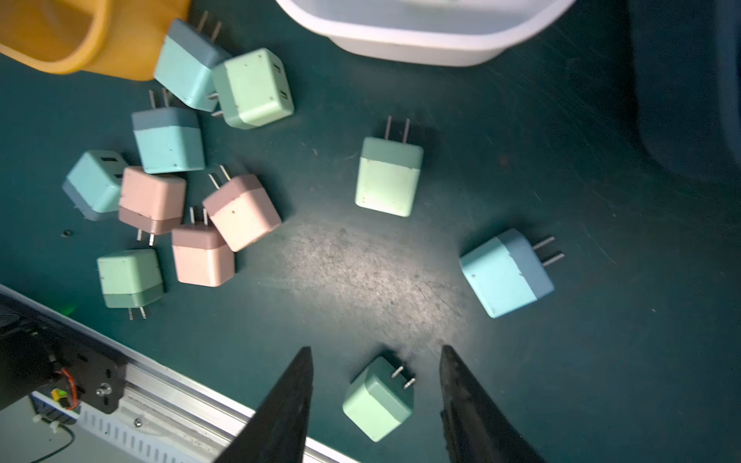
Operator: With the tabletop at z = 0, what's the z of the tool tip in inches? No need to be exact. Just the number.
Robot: 5
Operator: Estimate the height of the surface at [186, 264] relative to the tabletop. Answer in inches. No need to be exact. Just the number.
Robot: 1
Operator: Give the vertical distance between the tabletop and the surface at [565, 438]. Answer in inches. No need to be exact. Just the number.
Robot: 0
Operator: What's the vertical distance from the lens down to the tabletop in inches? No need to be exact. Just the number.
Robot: 8
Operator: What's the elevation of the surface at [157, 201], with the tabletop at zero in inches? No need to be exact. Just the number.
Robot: 1
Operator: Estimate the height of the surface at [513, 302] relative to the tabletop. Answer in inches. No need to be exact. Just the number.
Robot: 1
